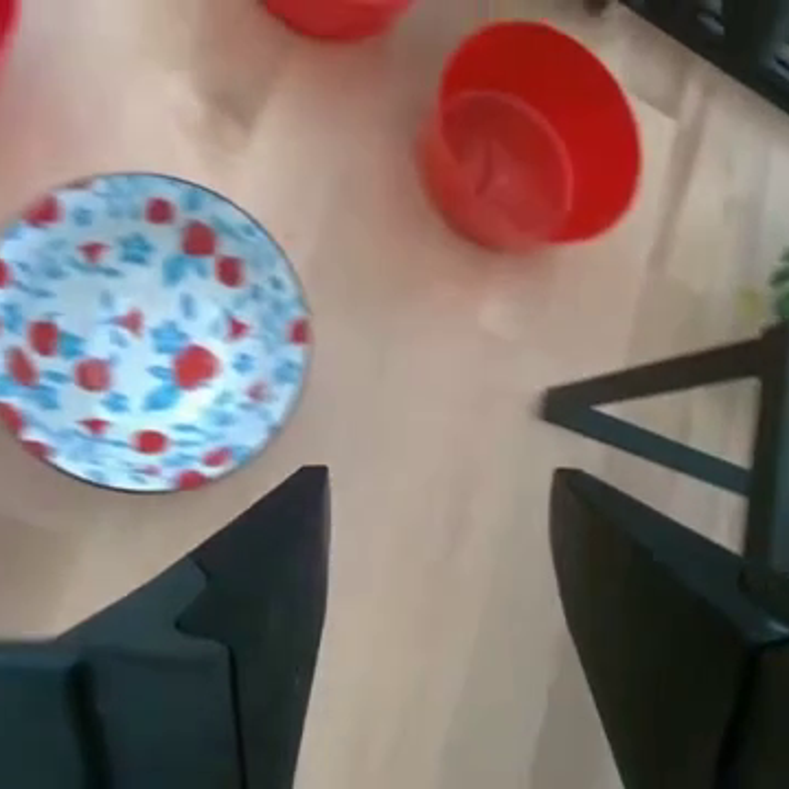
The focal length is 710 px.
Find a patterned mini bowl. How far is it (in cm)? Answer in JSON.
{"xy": [136, 314], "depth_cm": 30.4}
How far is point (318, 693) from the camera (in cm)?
31.7
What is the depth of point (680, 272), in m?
0.431
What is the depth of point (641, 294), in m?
0.417
